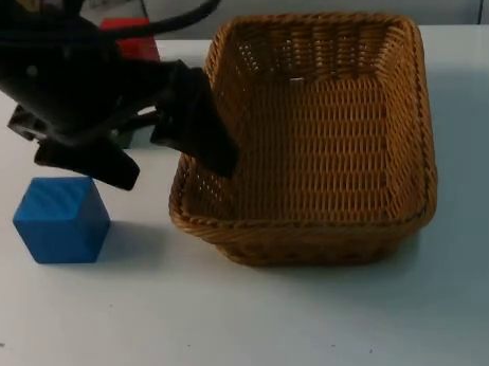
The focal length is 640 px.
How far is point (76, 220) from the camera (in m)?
0.50
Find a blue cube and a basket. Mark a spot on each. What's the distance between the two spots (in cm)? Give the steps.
Blue cube: pixel (61, 220), depth ≈ 49.4 cm
Basket: pixel (320, 93), depth ≈ 66.5 cm
Gap in the image plane ≈ 24.0 cm
Depth gap = 66.5 - 49.4 = 17.1 cm
Distance = √(gap in the image plane² + depth gap²) = √(24.0² + 17.1²) = 29.5 cm
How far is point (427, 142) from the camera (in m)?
0.51
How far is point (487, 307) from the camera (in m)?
0.48
